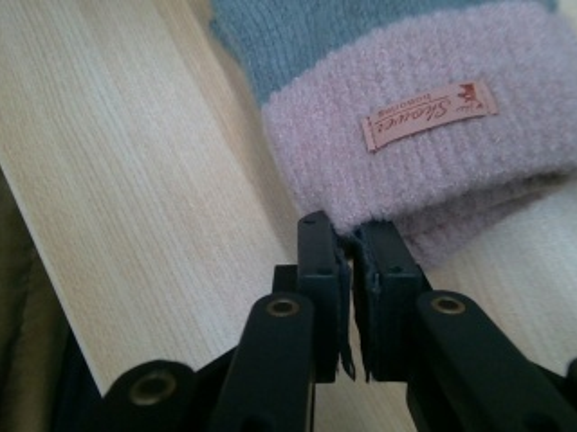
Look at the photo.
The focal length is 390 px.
What is the distance between the camera and the small sewn label at column 428, row 114?

about 3.9 inches

is the camera less than 14 inches away from pixel column 8, row 263
Yes or no?

yes

What's the camera depth reading for pixel column 210, row 72?

about 5.7 inches

Work out how far pixel column 532, row 42 is from the camera's viewpoint.

about 3.9 inches

What's the range from the camera to pixel column 439, row 396?

about 2.4 inches

